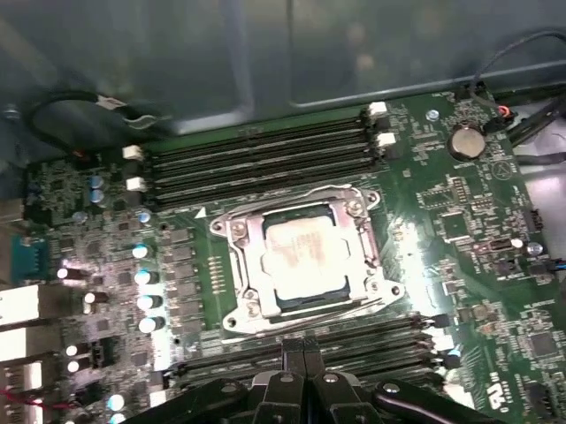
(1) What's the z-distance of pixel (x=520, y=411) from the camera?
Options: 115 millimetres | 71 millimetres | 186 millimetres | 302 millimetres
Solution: 186 millimetres
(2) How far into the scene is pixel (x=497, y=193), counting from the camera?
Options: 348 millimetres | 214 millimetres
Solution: 214 millimetres
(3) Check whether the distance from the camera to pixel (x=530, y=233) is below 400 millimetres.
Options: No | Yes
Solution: Yes
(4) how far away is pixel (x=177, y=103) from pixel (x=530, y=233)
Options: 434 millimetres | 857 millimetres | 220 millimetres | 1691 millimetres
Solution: 220 millimetres
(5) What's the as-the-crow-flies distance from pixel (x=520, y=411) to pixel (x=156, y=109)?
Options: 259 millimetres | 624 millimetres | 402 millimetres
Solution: 259 millimetres
